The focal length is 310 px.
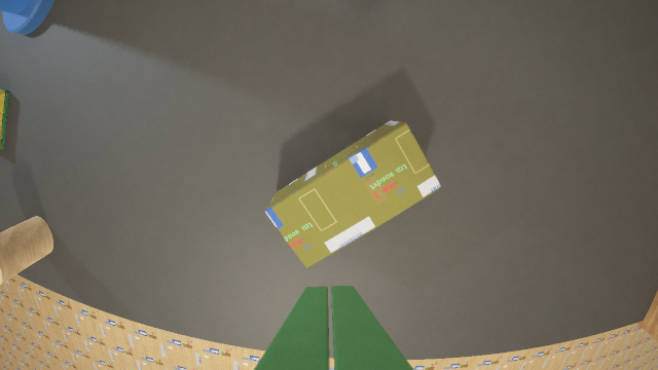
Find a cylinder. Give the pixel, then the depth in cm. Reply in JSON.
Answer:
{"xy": [24, 246], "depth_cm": 19.6}

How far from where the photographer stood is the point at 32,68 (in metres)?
0.199

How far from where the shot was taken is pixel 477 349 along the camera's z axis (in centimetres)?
27.4

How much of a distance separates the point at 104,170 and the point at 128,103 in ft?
0.213

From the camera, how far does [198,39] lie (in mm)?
204

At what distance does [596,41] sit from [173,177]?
413mm

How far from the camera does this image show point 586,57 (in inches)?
8.09

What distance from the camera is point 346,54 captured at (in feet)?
0.687

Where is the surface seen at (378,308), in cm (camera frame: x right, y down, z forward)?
(4.4, 10.9, 25.7)

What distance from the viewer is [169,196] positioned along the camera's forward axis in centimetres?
23.1

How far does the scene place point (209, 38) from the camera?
0.204 meters

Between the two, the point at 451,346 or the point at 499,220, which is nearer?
the point at 499,220

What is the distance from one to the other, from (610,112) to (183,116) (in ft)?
1.306

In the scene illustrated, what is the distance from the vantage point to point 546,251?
248 millimetres

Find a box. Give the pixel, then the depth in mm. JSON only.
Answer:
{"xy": [353, 192], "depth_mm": 183}

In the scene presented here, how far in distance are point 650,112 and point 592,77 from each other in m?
0.124

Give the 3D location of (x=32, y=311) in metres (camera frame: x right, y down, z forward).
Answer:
(-1.636, 0.700, 1.045)

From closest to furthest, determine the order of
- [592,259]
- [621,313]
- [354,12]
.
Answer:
[354,12]
[592,259]
[621,313]

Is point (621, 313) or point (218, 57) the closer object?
point (218, 57)
